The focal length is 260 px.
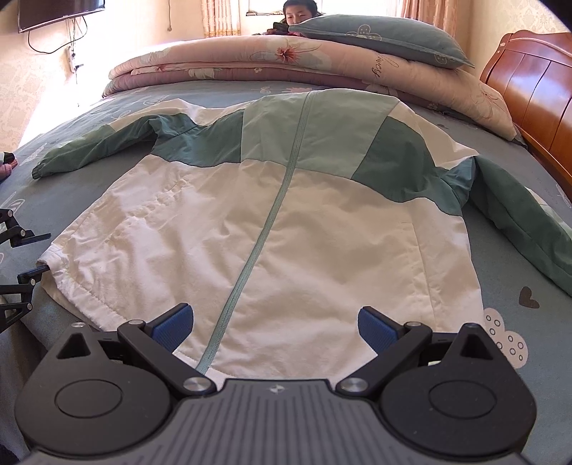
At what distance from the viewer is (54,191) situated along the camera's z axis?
1.194 ft

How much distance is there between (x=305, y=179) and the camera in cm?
31.2

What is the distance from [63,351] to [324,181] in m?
0.298

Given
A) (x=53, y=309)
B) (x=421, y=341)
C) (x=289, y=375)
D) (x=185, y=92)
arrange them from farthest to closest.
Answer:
(x=185, y=92), (x=53, y=309), (x=289, y=375), (x=421, y=341)

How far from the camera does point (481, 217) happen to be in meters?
0.321

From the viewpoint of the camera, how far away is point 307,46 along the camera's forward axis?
755mm

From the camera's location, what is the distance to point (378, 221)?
0.281m

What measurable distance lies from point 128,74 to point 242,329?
56.74 inches

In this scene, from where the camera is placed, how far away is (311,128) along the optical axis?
0.324 m

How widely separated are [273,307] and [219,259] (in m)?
0.072

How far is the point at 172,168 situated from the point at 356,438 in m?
0.392

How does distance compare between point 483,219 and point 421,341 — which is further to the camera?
point 483,219

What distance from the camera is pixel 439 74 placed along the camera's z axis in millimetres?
677

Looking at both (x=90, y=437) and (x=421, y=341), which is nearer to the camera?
(x=90, y=437)

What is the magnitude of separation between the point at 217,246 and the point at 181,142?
9.73 inches

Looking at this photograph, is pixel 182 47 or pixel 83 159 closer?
pixel 83 159

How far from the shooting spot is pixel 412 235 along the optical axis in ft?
0.877

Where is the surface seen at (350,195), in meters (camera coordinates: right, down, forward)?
(0.084, -0.058, 0.298)

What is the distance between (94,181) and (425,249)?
0.502 m

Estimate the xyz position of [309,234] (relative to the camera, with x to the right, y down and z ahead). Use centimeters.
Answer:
(3.2, -1.2, 26.9)

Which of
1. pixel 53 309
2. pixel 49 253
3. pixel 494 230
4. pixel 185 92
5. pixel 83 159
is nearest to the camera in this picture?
pixel 53 309

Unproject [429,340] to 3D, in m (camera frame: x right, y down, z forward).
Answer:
(0.052, 0.032, 0.077)

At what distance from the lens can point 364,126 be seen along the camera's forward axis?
316 mm
